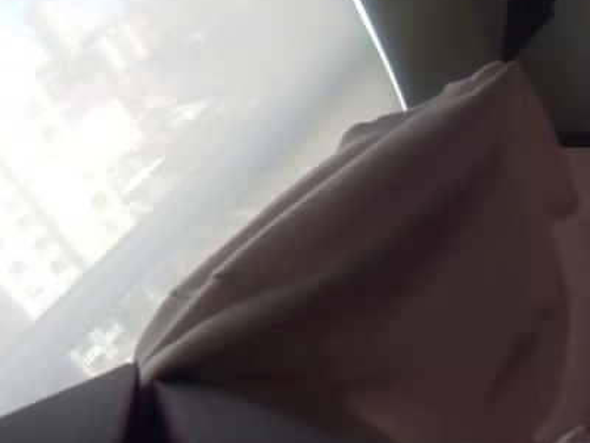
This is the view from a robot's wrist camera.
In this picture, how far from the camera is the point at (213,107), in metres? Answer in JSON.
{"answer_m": 0.875}
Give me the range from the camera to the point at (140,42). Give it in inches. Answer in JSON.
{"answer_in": 29.9}
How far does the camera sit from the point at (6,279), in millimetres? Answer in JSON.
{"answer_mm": 633}
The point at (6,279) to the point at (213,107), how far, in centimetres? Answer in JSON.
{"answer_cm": 45.8}
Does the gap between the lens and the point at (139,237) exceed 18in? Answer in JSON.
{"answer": true}
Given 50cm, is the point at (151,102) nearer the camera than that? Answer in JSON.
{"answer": false}
